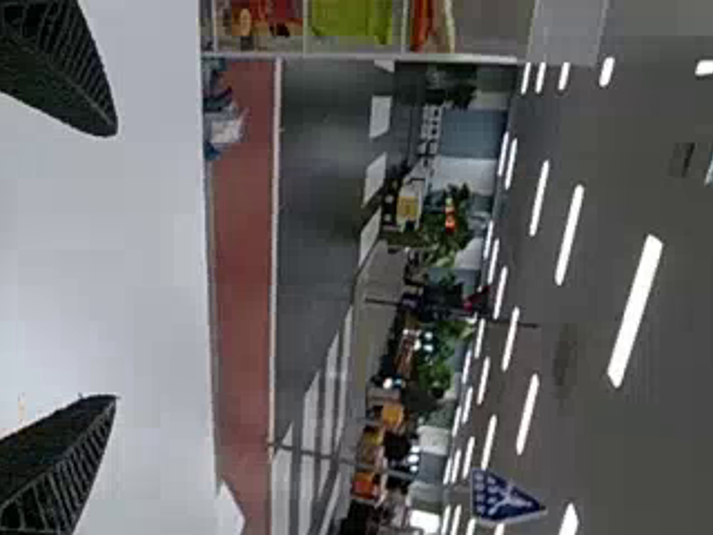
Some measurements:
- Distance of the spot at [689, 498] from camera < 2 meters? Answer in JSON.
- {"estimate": false}
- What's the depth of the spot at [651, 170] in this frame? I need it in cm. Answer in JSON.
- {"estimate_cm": 424.1}
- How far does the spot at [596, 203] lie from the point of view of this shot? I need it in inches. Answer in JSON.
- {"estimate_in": 218.8}
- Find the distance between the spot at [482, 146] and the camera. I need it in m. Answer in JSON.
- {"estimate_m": 12.804}
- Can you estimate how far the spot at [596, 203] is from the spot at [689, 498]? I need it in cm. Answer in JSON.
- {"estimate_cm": 328.0}
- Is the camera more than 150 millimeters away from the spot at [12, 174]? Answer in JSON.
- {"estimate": true}
